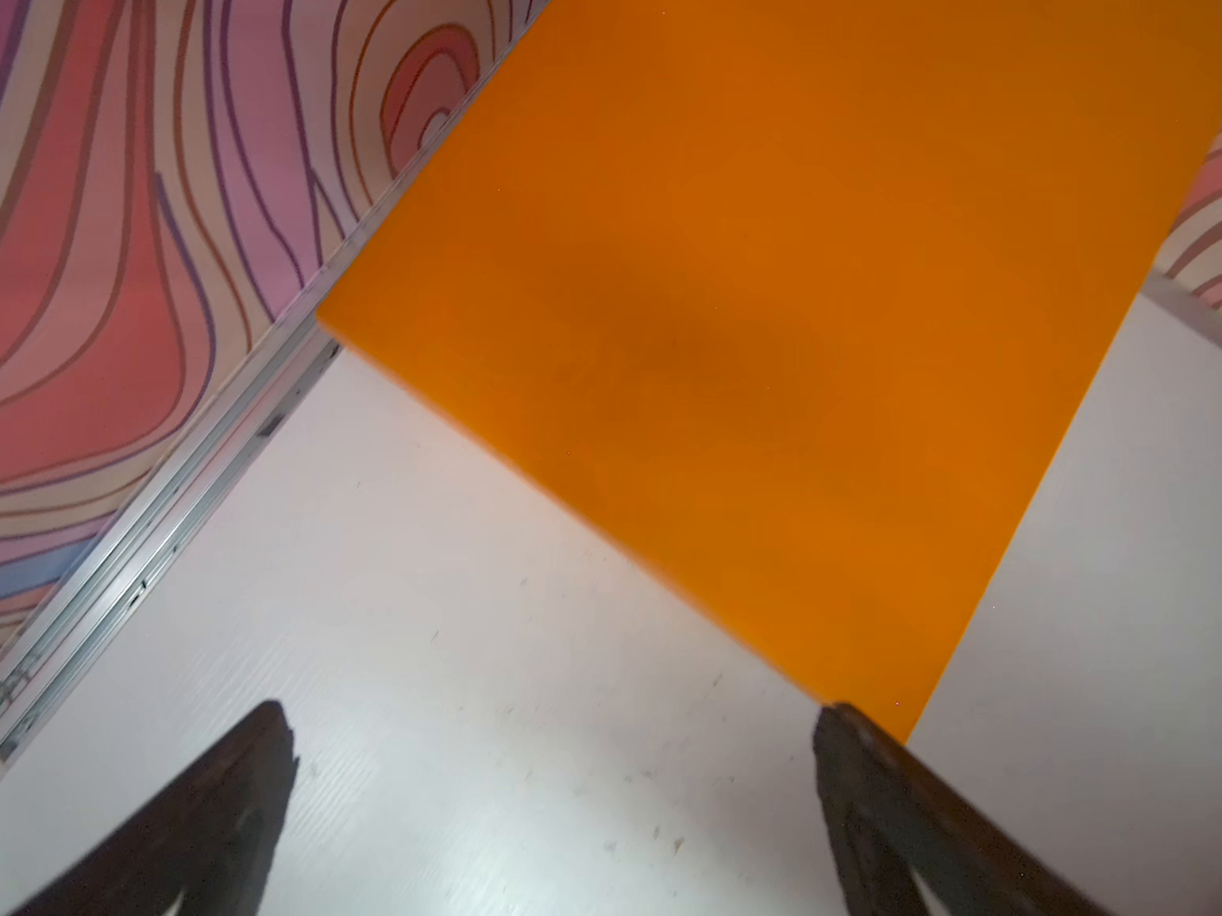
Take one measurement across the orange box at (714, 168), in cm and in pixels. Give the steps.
True size ≈ 24.8 cm
Edges: (506, 61), (1097, 366)
Apparent size = √((1097 - 506)² + (366 - 61)²) = 665 px
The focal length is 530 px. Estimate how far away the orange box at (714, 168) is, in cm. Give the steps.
Distance = focal length · true size / apparent size = 530 · 24.8 / 665 = 19.8 cm
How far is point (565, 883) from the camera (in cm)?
27.4
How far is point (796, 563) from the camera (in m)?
0.184
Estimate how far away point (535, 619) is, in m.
0.294
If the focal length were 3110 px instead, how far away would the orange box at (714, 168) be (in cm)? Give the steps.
Distance = focal length · true size / apparent size = 3110 · 24.8 / 665 = 116.0 cm
